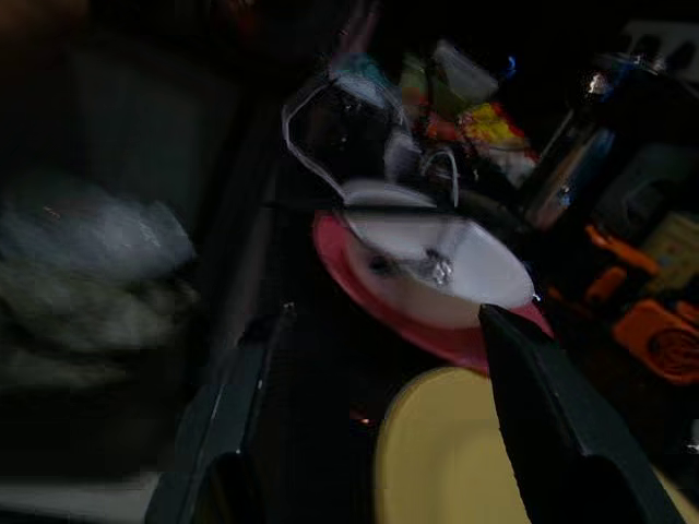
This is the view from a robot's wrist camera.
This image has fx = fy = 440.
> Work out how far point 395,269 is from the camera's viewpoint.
~30.1 cm
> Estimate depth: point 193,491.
~6.1 cm
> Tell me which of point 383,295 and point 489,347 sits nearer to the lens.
point 489,347
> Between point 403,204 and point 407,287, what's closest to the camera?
point 407,287
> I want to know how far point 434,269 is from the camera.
~36.3 cm
